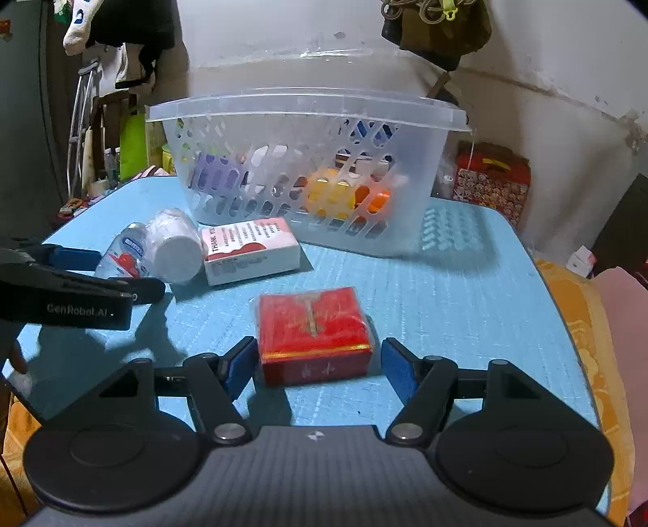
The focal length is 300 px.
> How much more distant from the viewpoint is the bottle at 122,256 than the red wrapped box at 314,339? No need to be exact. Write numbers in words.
four centimetres
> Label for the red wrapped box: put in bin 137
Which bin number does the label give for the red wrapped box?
Bin 137
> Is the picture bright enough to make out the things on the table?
Yes, the light is bright enough to see them clearly, and they cast visible shadows.
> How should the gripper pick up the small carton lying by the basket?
Grip it gently across its narrow sides so the cardboard isn't crushed.
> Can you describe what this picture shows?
A black gripper faces a light blue table holding a clear plastic basket with items inside, a red wrapped box, a white and pink carton and a clear container lying on its side.
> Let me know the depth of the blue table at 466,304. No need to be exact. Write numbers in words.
twenty-one centimetres
